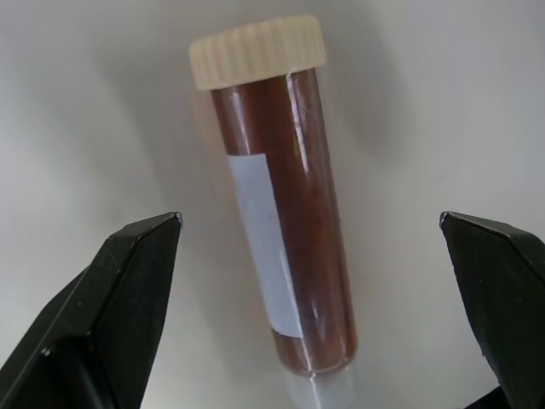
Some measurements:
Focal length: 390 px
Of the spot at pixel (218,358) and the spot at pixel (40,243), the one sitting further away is the spot at pixel (218,358).
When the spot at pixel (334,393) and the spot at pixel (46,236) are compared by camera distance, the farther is the spot at pixel (334,393).
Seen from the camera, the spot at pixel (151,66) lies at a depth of 10.9 centimeters.
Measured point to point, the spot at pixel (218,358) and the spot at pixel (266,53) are 10.0 centimeters apart.
